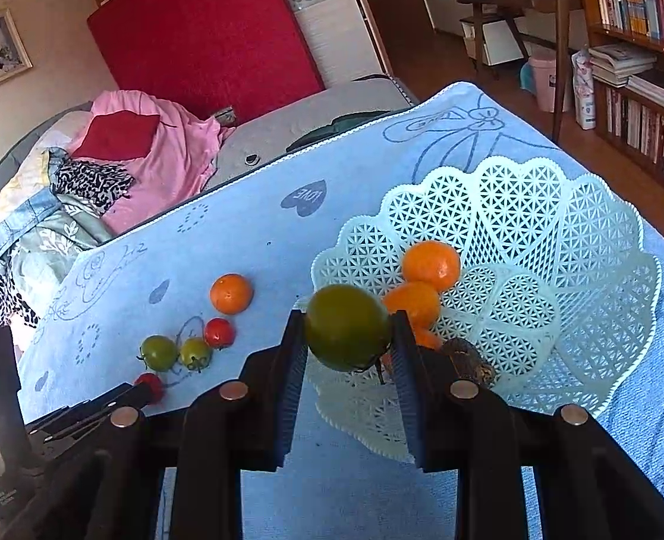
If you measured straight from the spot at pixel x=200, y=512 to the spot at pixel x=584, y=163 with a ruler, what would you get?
approx. 1.79 metres
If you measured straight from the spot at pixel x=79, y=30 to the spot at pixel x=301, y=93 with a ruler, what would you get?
approx. 2.25 metres
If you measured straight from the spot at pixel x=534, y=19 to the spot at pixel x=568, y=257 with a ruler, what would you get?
approx. 2.63 metres
